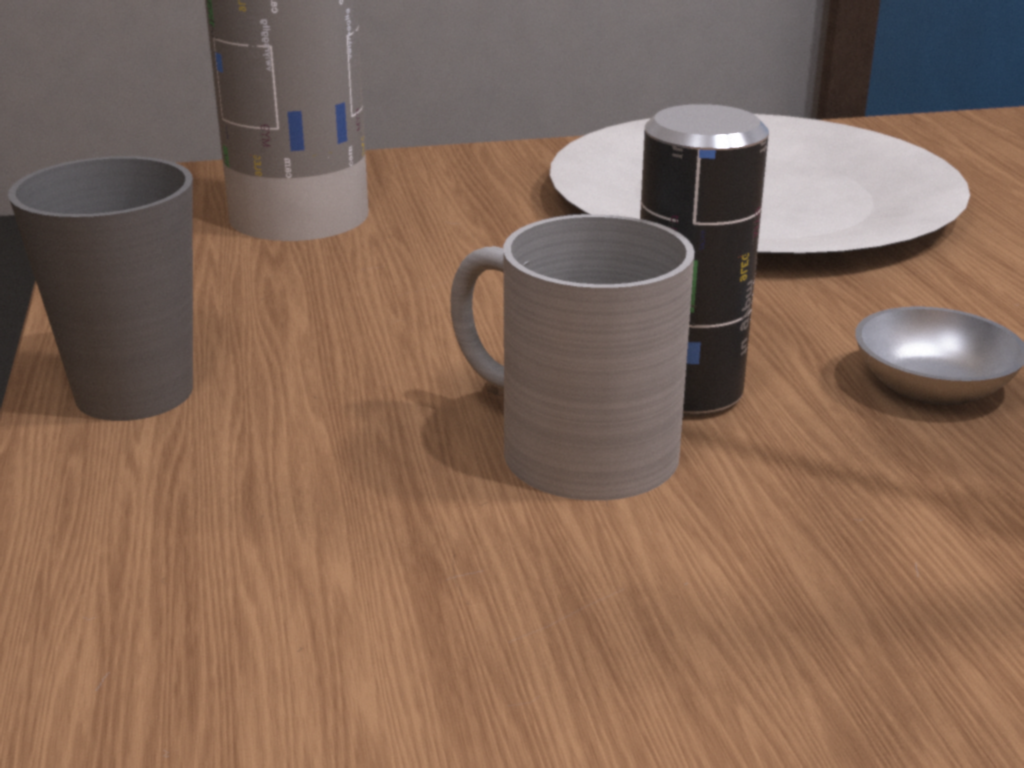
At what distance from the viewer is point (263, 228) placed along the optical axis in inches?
30.97

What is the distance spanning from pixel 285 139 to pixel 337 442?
0.25 m

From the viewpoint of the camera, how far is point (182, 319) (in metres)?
0.59

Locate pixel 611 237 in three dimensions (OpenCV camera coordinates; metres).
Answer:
(0.043, -0.063, 0.560)

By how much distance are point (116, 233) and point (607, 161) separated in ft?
1.38

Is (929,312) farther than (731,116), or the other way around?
(929,312)

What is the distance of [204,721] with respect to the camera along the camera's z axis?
0.42 meters

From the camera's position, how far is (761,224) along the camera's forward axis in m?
0.80

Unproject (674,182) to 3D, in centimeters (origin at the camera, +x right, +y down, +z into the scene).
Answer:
(6.8, -8.5, 54.6)

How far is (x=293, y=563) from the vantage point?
49.9cm

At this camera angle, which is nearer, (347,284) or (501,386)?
(501,386)

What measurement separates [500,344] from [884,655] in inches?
10.91

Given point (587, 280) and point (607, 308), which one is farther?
point (587, 280)

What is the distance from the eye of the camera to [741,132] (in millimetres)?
539

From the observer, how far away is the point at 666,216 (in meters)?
0.56

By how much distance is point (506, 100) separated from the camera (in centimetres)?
305.1

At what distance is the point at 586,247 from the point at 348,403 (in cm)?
13.7
